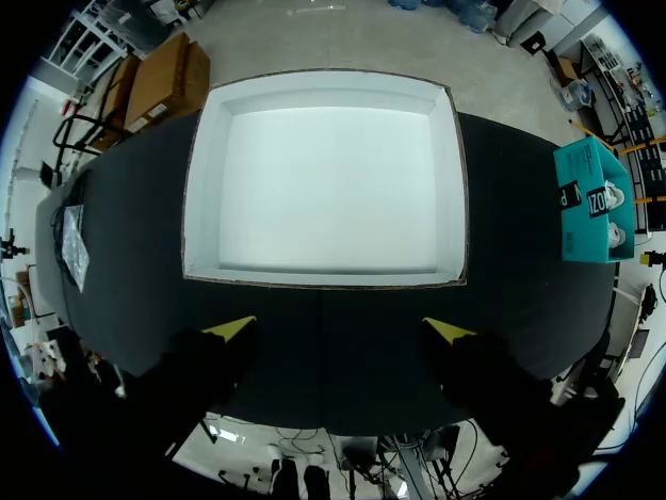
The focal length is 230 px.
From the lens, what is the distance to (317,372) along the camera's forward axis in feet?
1.201

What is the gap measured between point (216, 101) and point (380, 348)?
50.0 cm

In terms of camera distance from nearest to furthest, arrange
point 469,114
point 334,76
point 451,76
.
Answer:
point 334,76 → point 469,114 → point 451,76

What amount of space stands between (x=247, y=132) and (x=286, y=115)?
0.075 metres

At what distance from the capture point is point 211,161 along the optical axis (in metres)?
0.302

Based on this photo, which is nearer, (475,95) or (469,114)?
(469,114)

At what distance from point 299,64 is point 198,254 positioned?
142.3 cm

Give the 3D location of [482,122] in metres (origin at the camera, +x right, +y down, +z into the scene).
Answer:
(0.307, -0.262, 0.331)

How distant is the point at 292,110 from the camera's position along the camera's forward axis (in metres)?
0.338

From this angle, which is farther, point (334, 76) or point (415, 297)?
point (415, 297)

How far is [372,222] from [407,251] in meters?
0.073

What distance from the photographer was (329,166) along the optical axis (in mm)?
343

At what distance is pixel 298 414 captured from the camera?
37.4cm

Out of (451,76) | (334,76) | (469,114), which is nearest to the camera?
(334,76)

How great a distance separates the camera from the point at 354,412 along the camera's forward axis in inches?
14.57

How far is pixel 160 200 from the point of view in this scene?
1.176 feet

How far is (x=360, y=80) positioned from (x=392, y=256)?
279 mm

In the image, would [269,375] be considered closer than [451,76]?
Yes

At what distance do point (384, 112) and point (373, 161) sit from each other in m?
0.101

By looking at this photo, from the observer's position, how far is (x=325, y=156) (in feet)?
1.122

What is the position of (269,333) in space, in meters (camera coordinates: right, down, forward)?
(-0.112, 0.146, 0.364)

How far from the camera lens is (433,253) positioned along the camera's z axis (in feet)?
1.134

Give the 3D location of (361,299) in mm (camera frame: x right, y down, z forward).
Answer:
(46, 79, 357)
